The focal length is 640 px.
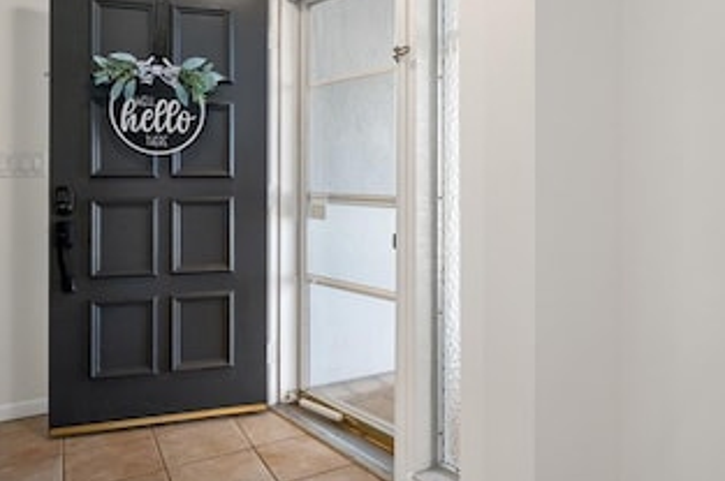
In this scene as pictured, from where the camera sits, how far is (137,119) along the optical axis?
286 centimetres

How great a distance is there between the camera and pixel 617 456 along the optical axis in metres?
1.98

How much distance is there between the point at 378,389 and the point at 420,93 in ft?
4.47

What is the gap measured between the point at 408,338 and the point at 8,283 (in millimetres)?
1972

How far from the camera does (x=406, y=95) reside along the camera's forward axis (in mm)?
2175

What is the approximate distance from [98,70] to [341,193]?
46.3 inches

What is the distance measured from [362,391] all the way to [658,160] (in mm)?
1689

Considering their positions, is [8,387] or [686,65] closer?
[686,65]

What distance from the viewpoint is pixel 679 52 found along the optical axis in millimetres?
1678

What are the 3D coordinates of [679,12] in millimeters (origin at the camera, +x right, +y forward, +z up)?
(894, 1666, 642)

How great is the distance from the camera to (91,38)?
9.07 feet

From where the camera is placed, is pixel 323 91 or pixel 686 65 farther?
pixel 323 91

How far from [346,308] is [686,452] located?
1540 mm

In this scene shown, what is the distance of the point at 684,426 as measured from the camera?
178 centimetres

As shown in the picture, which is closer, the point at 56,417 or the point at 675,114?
the point at 675,114

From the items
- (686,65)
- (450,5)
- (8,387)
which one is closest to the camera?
(686,65)

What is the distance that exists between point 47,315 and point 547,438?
2.36m

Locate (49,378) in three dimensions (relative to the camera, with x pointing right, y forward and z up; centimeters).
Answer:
(-132, 289, -57)

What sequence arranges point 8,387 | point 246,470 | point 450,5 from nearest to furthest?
point 450,5 → point 246,470 → point 8,387

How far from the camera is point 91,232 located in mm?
2863

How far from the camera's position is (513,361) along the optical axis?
6.11 feet

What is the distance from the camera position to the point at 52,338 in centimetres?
288

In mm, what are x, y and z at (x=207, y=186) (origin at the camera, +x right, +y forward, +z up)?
(-709, 2994, 267)
